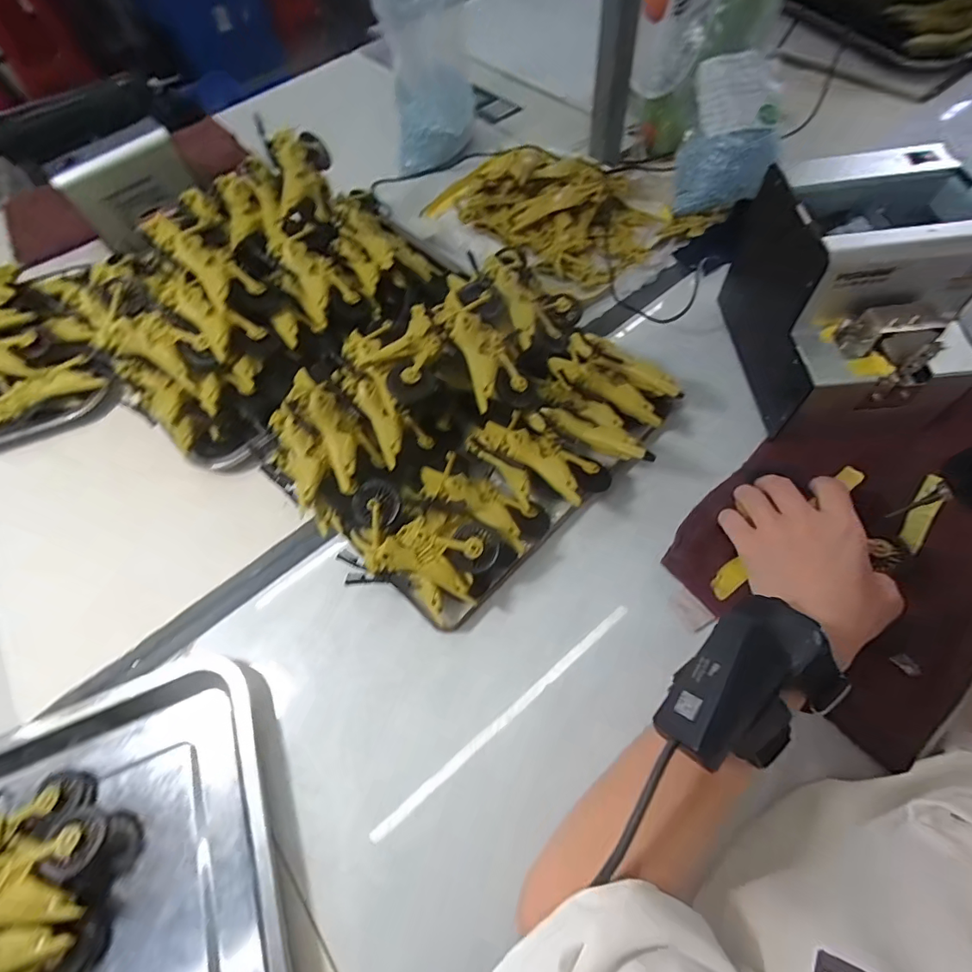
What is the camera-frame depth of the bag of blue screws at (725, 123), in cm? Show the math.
Edges: (733, 53), (723, 209)
True size parallel to the image plane ≈ 18.0 cm
Size in the image = sqrt((733 - 723)^2 + (209 - 53)^2) = 156 px
Focal length ≈ 480 px
Distance = focal length * true size / size in the image = 480 * 18.0 / 156 = 55.4 cm
